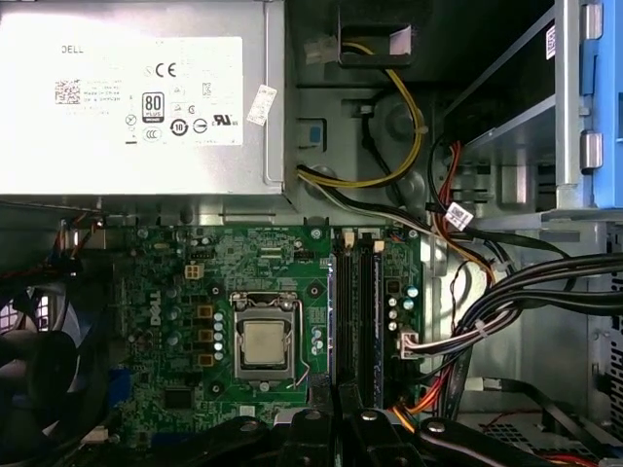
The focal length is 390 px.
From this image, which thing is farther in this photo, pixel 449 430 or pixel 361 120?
pixel 361 120

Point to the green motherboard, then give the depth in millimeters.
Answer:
(166, 293), 286 millimeters

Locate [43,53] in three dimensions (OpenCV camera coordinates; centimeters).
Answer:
(-10.5, -7.3, 15.1)

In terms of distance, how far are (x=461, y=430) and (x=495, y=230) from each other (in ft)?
0.46

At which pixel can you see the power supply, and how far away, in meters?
[137,96], 0.151 meters

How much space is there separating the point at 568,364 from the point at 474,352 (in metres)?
0.08

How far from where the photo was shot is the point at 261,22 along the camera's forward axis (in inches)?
5.90

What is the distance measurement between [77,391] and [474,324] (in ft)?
0.78

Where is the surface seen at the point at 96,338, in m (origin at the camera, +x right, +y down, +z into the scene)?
(-0.133, 0.063, 0.240)

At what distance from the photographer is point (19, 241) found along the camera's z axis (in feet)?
0.68

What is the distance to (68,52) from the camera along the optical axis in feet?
0.49

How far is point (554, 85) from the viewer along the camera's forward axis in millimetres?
155

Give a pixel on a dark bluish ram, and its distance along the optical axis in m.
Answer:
(377, 301), 0.280 m

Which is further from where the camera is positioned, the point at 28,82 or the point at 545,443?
the point at 545,443

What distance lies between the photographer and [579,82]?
14.5cm

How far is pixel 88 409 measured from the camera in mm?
225

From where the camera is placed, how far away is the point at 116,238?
0.28 meters

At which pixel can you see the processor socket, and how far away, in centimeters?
(262, 344), 28.6 centimeters

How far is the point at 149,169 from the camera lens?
0.15 meters

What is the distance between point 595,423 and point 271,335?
26.7cm

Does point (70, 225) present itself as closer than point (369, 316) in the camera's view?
Yes
